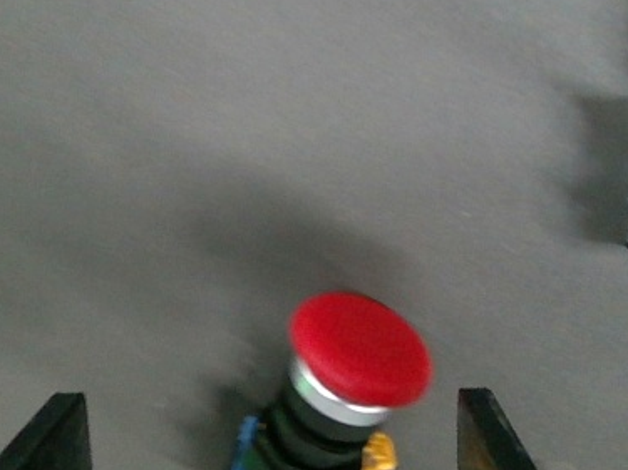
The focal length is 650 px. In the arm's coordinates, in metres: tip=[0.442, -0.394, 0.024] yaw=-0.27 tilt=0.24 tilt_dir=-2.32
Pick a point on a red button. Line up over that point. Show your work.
Red button: at (329, 434)
Spot straight below the gripper: (282, 409)
Offset right in the image ~ 0.013 m
Offset up in the image ~ -0.005 m
Image right, in the arm's axes = (cos(yaw), sin(yaw)) = (cos(-0.27), sin(-0.27)) = (0.964, -0.267)
Image up, in the arm's axes = (-sin(yaw), cos(yaw)) = (0.267, 0.964)
Move = offset right * image right + offset up * image up = 0.013 * (0.964, -0.267) + (-0.005) * (0.267, 0.964) = (0.011, -0.008) m
New position = tip + move = (0.442, -0.394) + (0.011, -0.008) = (0.453, -0.402) m
Length of the move = sqrt(0.011**2 + (-0.008)**2) = 0.014 m
Lined up before moving (within 0.02 m)? 0.014 < 0.02, so yes
